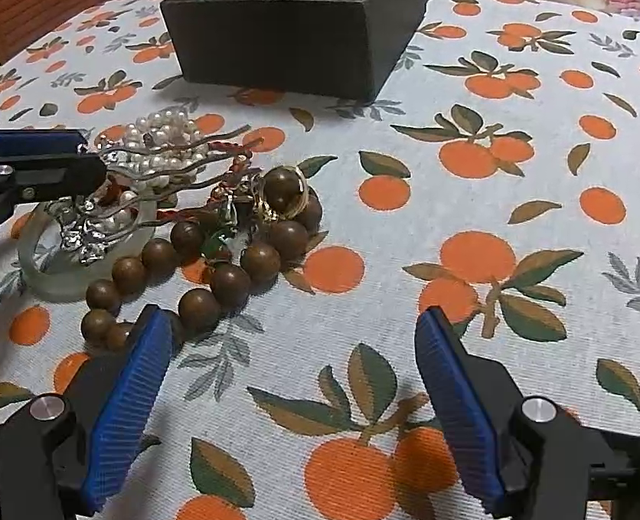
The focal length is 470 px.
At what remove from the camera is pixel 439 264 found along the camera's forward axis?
16.5 cm

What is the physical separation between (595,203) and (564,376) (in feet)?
0.267

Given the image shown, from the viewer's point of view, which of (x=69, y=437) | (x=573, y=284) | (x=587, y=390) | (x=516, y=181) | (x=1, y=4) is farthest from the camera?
(x=1, y=4)

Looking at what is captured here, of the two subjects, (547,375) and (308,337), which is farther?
(308,337)

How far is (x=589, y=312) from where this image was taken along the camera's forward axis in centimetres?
14.2

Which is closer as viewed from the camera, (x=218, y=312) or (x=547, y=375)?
(x=547, y=375)

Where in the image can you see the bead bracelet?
[220,279]

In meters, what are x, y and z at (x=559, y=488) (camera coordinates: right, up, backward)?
(0.038, -0.037, -0.061)

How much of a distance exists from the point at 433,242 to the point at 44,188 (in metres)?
0.147

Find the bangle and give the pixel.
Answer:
(44, 272)

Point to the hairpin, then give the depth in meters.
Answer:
(174, 149), 0.212 meters

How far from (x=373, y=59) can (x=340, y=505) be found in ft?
0.642

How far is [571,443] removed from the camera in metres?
0.070

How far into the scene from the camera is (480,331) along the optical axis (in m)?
0.146

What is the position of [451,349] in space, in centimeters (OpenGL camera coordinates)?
(2.9, -2.0, -10.0)

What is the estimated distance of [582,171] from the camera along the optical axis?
18.4 cm

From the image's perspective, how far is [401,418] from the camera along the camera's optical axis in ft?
0.432

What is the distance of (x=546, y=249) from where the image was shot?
16.1 centimetres

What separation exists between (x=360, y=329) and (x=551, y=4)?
0.306 meters

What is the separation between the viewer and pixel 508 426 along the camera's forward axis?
7.9 cm
